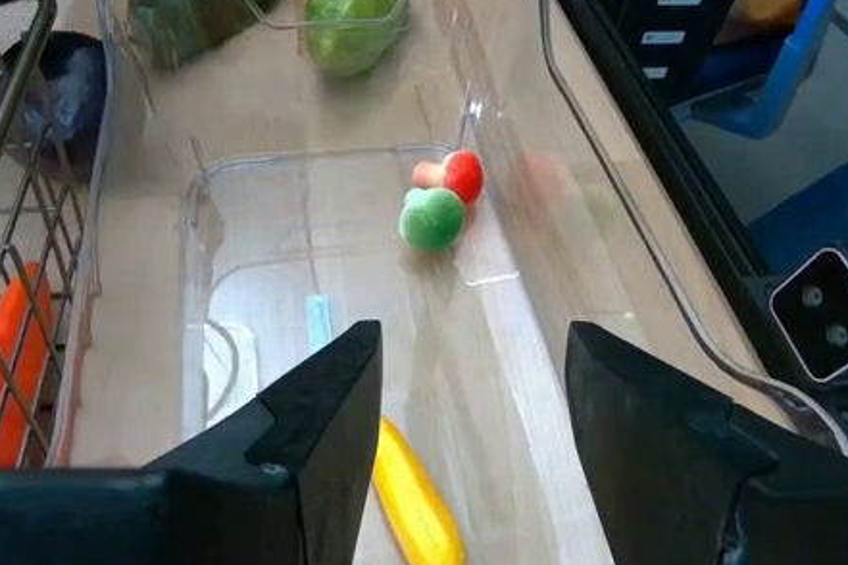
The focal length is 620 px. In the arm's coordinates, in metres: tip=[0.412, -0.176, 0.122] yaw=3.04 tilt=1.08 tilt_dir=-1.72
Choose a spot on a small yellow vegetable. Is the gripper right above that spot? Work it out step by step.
Small yellow vegetable: pixel (414, 506)
Where the gripper would land: (415, 556)
Error right in the image ≈ -0.001 m
Error up in the image ≈ 0.015 m
Image right, in the arm's axes = (cos(yaw), sin(yaw)) = (cos(3.04), sin(3.04)) = (-0.995, 0.101)
Image up, in the arm's axes = (-sin(yaw), cos(yaw)) = (-0.101, -0.995)
Move = error right × image right + error up × image up = -0.001 × (-0.995, 0.101) + 0.015 × (-0.101, -0.995) = (-0.001, -0.015) m
New position = tip + move = (0.412, -0.176) + (-0.001, -0.015) = (0.411, -0.191) m
Distance to move = √((-0.001)² + (-0.015)²) = 0.015 m
Lined up (within 0.02 m)? 0.015 < 0.02, so yes
